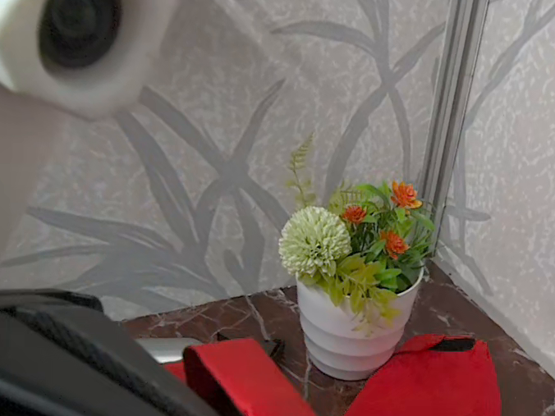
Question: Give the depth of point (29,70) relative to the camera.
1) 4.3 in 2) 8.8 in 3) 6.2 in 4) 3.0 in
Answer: 1) 4.3 in

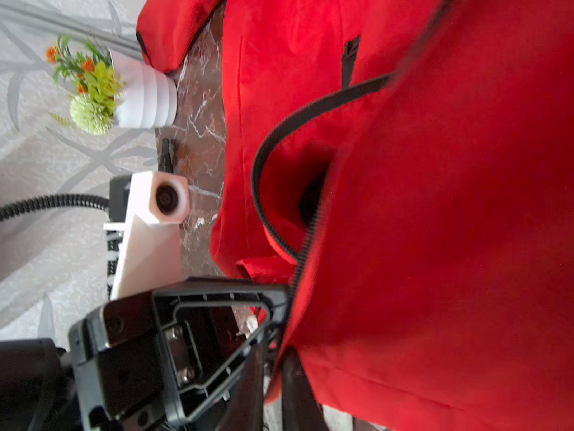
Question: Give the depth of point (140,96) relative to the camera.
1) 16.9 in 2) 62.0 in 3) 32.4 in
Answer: 1) 16.9 in

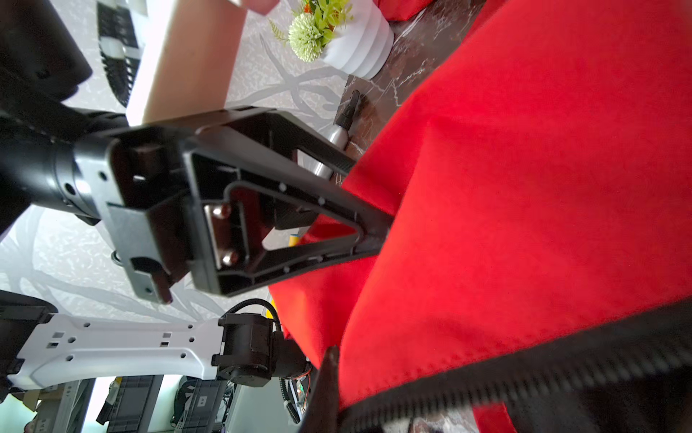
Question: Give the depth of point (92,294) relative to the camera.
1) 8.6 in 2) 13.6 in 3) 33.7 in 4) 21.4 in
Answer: 4) 21.4 in

